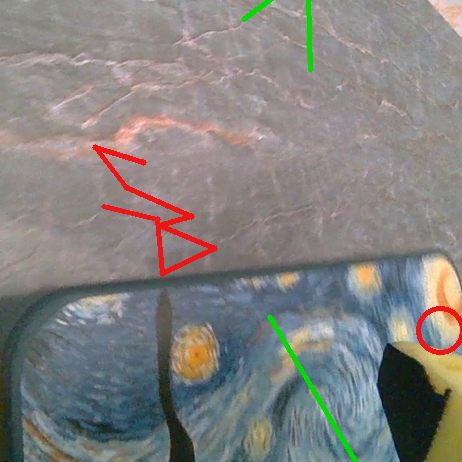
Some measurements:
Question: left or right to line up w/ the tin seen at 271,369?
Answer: right

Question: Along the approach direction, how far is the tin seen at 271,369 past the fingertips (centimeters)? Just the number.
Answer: 1.0

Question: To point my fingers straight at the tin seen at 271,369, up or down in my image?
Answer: down

